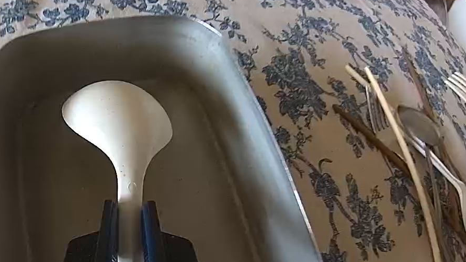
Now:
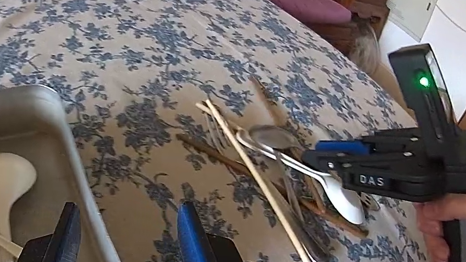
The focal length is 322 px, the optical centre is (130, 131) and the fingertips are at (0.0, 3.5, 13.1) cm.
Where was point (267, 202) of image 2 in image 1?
[418, 206]
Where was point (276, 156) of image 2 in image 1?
[426, 152]
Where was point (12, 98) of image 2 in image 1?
[136, 31]
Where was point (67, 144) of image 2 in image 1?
[230, 99]
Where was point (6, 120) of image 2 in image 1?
[123, 61]
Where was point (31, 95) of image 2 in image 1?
[168, 30]
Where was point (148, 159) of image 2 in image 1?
[309, 136]
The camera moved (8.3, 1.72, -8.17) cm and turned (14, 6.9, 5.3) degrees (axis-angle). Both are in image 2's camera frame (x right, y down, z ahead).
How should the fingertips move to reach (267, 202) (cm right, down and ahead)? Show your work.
In image 1: (418, 206)
Lens distortion: too large to triangulate
Estimated depth ≈ 25.6 cm
Right of the camera ≈ 11.8 cm
Down from the camera ≈ 6.2 cm
Offset = (right, down, depth) - fingertips = (11.8, 6.2, 25.6) - (0.0, 3.5, 13.1) = (11.8, 2.7, 12.5) cm
Between the fingers? no
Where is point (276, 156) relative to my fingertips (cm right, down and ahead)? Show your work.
In image 1: (426, 152)
Lens distortion: too large to triangulate
Estimated depth ≈ 28.2 cm
Right of the camera ≈ 13.9 cm
Down from the camera ≈ 2.4 cm
Offset = (right, down, depth) - fingertips = (13.9, 2.4, 28.2) - (0.0, 3.5, 13.1) = (13.9, -1.1, 15.1) cm
Between the fingers? no
